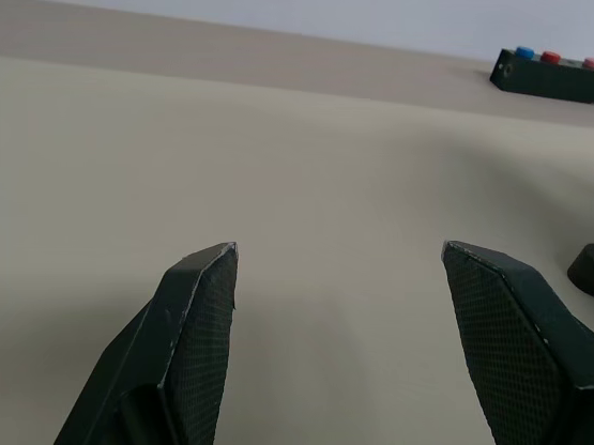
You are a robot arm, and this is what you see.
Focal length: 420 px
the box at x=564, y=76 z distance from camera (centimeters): 50
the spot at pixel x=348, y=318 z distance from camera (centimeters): 15
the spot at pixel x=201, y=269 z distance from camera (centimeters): 8
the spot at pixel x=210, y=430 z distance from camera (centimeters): 8
